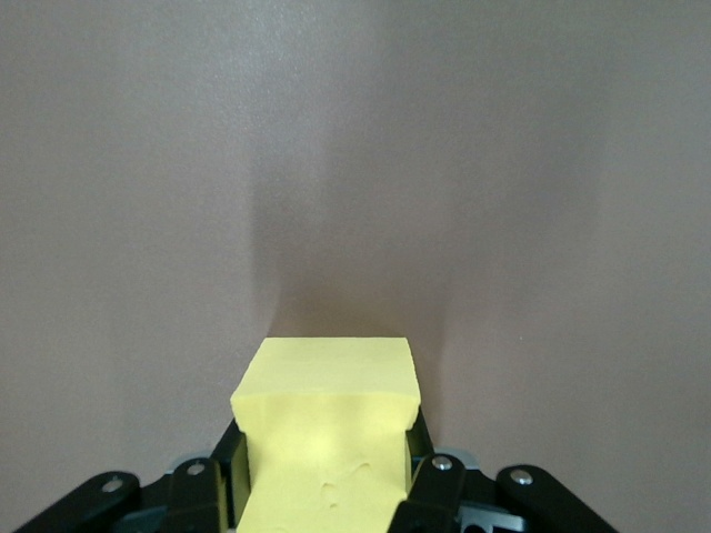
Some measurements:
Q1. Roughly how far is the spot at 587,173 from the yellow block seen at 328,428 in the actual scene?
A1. about 14.6 cm

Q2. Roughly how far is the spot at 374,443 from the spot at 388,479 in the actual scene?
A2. about 1.2 cm

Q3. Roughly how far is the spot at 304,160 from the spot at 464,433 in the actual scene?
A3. about 14.1 cm

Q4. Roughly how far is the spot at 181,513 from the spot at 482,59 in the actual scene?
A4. about 18.3 cm

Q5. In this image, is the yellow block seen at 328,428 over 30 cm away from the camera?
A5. no

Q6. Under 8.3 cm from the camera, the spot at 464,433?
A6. no

